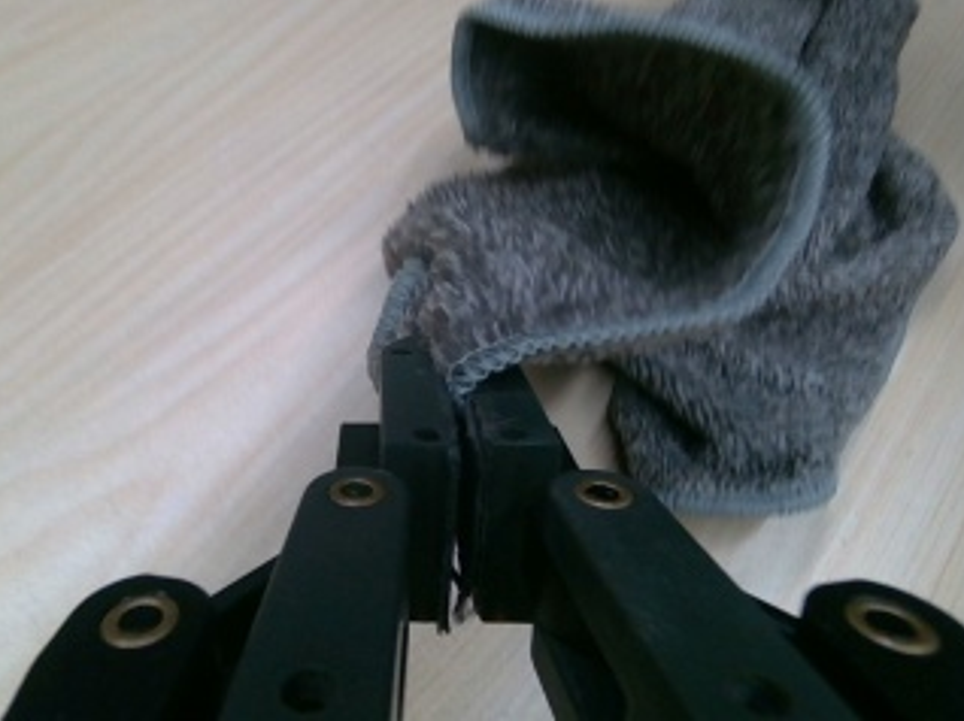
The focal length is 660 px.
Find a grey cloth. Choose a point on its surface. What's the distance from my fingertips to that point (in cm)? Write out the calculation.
Where the fingertips would meet: pixel (441, 401), depth: about 11.4 cm
Grey cloth: pixel (698, 240), depth: about 16.2 cm
Ahead = object depth - fingertip depth = 16.2 - 11.4 = 4.8 cm
Right of the fingertips: about 6.8 cm
Down from the fingertips: about -3.6 cm
Distance = sqrt(ahead^2 + right^2 + down^2) = sqrt(4.8^2 + 6.8^2 + (-3.6)^2) = 9.1 cm
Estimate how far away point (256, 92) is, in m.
0.246
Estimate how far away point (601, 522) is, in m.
0.069
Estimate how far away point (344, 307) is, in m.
0.197
